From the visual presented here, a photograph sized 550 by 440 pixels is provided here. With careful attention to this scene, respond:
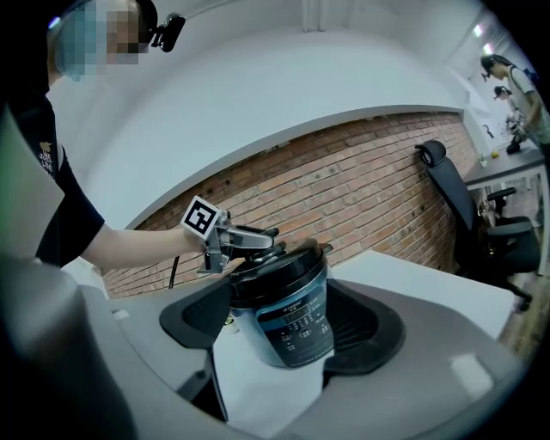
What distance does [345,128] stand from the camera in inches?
24.46

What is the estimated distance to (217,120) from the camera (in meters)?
0.56

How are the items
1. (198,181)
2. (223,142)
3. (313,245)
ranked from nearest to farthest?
(313,245) → (223,142) → (198,181)

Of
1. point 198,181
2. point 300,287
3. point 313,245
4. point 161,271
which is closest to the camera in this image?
point 300,287

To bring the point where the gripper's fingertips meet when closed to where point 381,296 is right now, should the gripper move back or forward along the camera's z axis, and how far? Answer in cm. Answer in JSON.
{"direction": "back", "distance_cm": 5.7}

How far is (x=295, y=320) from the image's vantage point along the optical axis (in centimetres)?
15.9

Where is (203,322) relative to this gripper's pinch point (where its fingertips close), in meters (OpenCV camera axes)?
(-0.032, 0.003, -0.054)

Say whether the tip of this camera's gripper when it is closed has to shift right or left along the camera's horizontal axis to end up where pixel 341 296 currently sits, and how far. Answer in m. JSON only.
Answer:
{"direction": "right", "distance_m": 0.046}

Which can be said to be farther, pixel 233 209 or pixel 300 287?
pixel 233 209

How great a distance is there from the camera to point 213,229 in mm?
233

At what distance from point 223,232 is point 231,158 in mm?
465

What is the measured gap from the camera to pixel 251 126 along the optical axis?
0.53 metres

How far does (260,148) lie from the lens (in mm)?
591

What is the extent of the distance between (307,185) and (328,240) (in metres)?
0.29

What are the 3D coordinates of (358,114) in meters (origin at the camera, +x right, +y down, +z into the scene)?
(0.448, -0.560, 0.529)

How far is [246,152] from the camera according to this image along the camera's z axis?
22.70 inches

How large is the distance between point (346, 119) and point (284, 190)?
525 mm

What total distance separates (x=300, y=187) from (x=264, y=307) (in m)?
0.56

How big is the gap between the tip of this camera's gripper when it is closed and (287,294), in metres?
0.09

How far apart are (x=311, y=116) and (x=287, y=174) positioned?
1.006 feet

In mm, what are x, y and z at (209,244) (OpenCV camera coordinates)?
(-131, 53, 233)

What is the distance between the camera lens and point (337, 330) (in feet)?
0.22

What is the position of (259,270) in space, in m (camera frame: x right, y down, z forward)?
(-0.029, 0.088, 0.206)

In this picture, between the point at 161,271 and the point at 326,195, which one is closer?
the point at 326,195

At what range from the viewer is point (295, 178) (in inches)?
24.99

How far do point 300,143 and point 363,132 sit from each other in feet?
1.34
